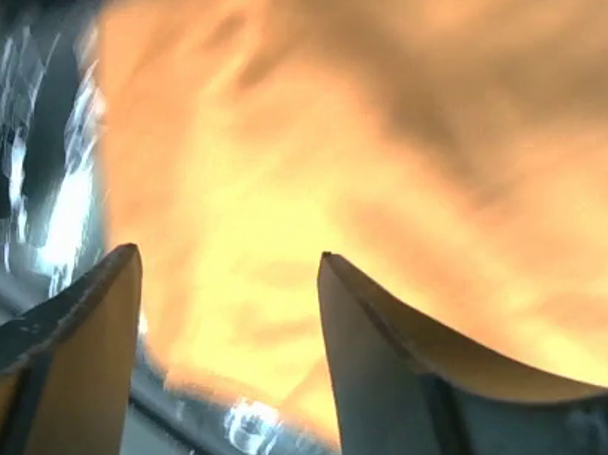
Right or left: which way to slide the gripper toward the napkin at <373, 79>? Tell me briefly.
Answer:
Right, as far as I can tell.
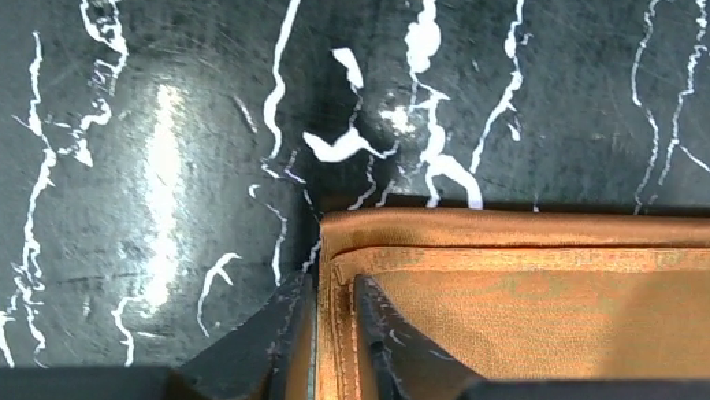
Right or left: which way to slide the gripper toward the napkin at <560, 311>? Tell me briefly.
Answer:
Right, as far as I can tell.
